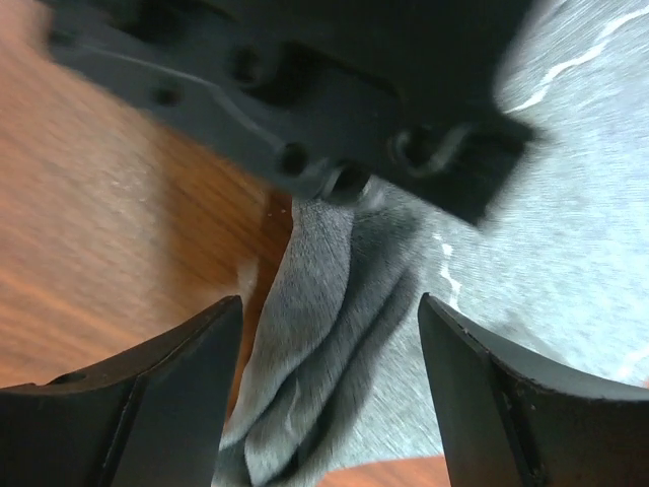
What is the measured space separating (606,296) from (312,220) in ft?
0.551

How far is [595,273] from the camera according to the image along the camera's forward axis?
20.1cm

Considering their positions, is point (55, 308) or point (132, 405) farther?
point (55, 308)

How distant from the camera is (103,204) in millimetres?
136

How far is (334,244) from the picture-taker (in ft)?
0.523

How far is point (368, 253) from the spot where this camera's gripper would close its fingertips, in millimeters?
29

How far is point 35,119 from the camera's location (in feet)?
0.399

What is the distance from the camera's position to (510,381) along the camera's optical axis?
0.228ft

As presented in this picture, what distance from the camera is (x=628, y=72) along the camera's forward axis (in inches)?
6.26

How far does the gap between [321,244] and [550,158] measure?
4.06 inches

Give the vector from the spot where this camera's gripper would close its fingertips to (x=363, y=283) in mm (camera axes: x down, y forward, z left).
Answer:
(-4, 22, -15)

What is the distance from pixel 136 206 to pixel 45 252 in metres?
0.036

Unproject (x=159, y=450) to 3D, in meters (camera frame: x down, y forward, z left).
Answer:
(0.038, 0.075, 0.033)

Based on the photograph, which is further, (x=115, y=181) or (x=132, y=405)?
(x=115, y=181)

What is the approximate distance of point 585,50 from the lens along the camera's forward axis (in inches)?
5.95

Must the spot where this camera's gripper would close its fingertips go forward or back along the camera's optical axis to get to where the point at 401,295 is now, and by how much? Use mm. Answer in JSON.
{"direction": "forward", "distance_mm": 29}

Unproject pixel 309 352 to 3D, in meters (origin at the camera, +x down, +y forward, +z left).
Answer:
(0.045, 0.175, 0.010)

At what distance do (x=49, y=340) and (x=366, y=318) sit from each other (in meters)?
0.127

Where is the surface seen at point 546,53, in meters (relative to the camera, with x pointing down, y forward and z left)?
(-0.074, 0.148, -0.080)

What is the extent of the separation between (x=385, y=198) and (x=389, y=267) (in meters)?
0.030

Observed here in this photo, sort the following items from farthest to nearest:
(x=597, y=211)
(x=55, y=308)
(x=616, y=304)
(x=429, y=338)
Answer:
1. (x=616, y=304)
2. (x=597, y=211)
3. (x=55, y=308)
4. (x=429, y=338)

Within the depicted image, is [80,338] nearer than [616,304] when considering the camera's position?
Yes

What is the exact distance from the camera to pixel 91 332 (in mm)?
154

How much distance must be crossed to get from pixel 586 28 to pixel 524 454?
0.514 ft

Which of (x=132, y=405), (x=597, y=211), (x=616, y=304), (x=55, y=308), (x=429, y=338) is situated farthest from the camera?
(x=616, y=304)

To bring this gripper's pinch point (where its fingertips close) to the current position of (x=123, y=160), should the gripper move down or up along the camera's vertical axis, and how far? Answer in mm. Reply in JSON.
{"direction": "up", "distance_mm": 48}

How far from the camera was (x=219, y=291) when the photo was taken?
0.159 m
